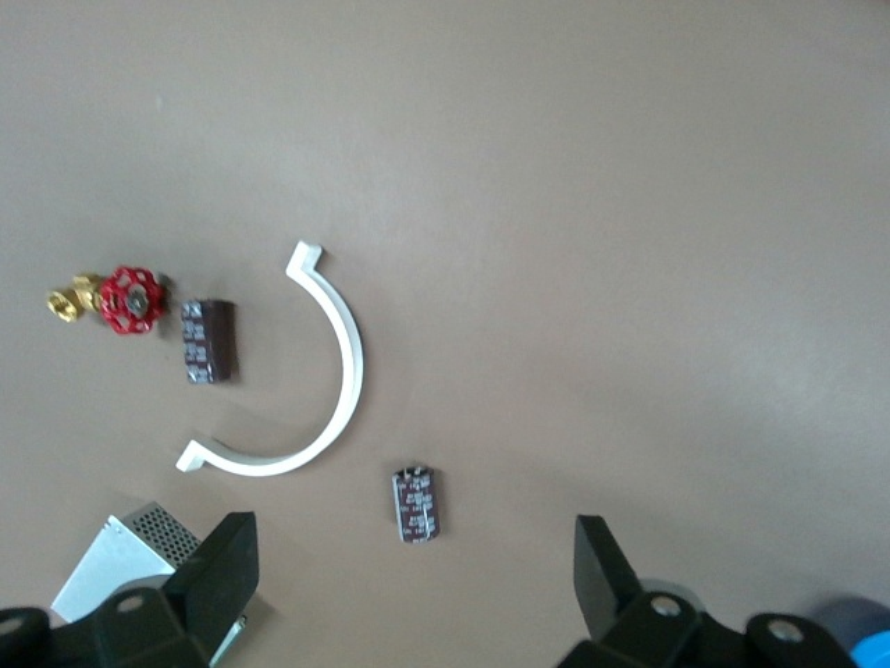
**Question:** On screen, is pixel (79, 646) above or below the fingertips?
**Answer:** below

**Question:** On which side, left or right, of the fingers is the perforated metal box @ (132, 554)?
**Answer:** left

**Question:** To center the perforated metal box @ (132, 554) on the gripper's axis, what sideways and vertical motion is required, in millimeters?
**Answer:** left: 229 mm; down: 120 mm

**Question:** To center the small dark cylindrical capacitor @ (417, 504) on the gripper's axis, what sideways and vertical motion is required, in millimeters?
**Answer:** left: 12 mm; down: 73 mm

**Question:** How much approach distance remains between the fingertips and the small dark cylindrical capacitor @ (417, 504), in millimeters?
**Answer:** 211 mm

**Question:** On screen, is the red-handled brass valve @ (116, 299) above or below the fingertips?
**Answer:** above

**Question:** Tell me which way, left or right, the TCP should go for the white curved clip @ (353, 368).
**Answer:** left

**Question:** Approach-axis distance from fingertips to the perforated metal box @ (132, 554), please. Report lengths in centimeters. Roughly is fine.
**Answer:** 23 cm

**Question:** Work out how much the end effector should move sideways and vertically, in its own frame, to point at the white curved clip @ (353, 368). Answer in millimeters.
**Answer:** left: 59 mm; up: 22 mm

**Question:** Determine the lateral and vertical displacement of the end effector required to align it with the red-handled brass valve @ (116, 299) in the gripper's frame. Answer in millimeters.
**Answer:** left: 228 mm; up: 71 mm

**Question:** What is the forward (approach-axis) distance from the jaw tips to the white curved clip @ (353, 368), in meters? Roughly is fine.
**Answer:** 0.23 m

